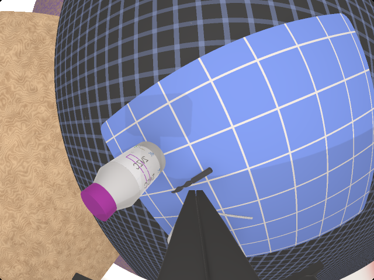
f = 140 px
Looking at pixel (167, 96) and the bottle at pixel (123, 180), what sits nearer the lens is the bottle at pixel (123, 180).
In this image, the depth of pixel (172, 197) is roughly 18.3 centimeters.
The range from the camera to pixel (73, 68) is 17.1 centimeters.
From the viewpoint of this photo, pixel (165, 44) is 12.5 centimeters away.
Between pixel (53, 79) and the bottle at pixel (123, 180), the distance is 48.7 centimeters.
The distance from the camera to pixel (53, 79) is 29.7 centimeters.
